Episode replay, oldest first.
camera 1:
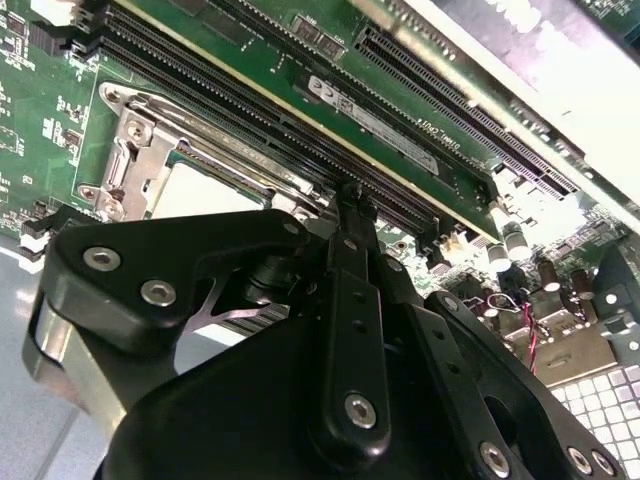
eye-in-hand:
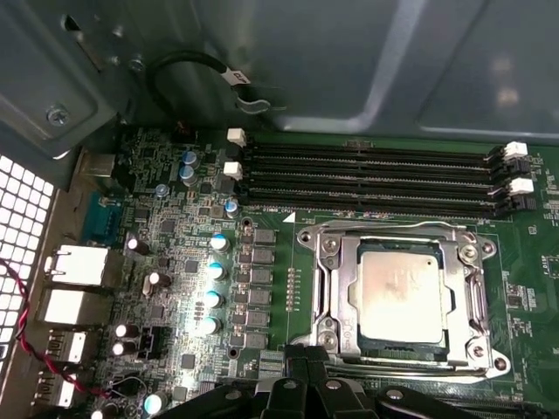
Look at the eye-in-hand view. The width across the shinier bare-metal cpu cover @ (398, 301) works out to 0.04 meters.
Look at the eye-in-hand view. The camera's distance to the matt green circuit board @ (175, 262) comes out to 0.18 meters.
